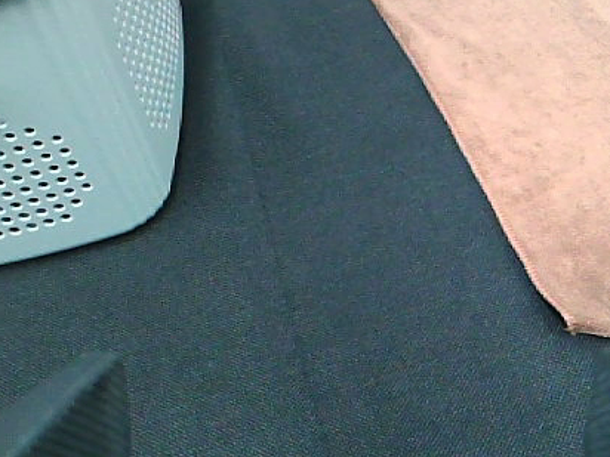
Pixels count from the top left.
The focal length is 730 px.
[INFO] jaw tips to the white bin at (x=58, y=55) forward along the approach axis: 26 cm
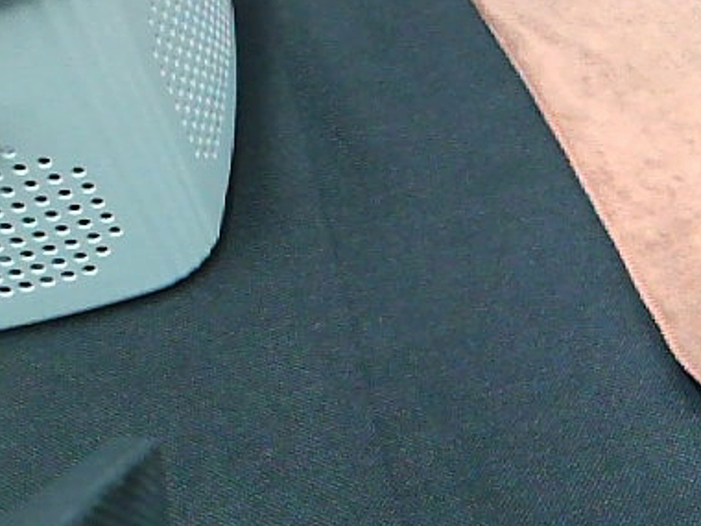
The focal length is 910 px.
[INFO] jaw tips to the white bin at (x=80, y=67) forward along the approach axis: 26 cm
